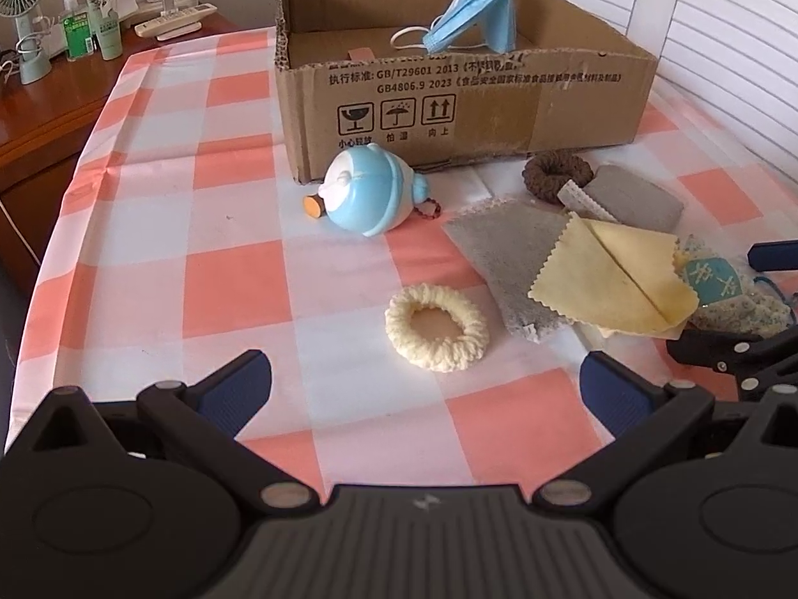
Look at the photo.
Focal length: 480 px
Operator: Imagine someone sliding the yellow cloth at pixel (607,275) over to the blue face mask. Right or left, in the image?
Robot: left
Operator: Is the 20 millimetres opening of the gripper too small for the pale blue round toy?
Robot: Yes.
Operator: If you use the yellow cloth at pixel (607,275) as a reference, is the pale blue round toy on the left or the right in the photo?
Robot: left
